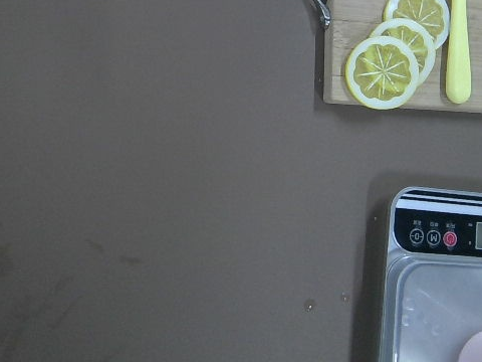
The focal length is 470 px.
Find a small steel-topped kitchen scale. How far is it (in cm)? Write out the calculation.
Pixel: (469, 258)
Opposite edges: (469, 192), (469, 338)
Span in pixels = 338 - 192 = 146 px
Actual span ~ 11.0 cm
Depth = focal length * actual span / span in pixels = 470 * 11.0 / 146 = 35.4 cm
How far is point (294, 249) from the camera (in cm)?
36.8
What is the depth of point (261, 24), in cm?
37.4
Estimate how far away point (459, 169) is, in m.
0.40
